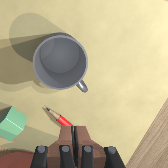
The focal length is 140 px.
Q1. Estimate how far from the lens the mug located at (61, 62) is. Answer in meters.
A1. Its depth is about 0.290 meters.

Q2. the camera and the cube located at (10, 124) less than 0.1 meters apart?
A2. No

